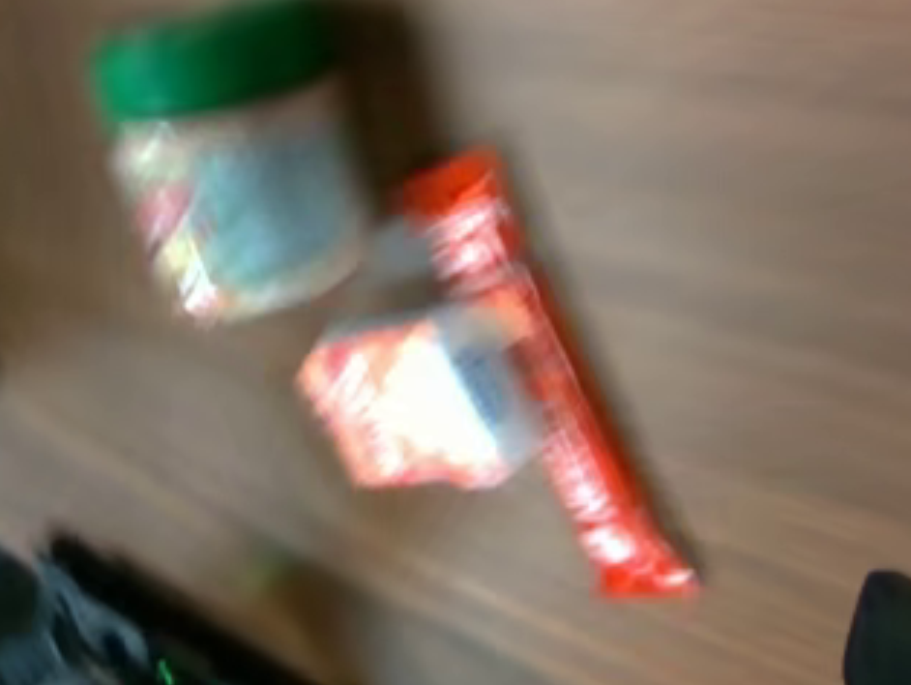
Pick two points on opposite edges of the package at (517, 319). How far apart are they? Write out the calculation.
Real size ≈ 15.4 cm
Edges: (441, 166), (655, 594)
Apparent size = √((655 - 441)² + (594 - 166)²) = 479 px
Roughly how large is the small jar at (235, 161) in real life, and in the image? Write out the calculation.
Real size ≈ 8.1 cm
Edges: (202, 15), (270, 309)
Apparent size = √((270 - 202)² + (309 - 15)²) = 302 px
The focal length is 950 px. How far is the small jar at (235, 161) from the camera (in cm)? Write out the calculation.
Distance = focal length × real size / apparent size = 950 × 8.1 / 302 = 25.5 cm
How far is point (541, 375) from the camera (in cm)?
28.2
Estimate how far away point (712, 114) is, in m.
0.229
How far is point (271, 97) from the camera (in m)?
0.249
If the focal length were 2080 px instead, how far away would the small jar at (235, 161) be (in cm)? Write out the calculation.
Distance = focal length × real size / apparent size = 2080 × 8.1 / 302 = 55.8 cm
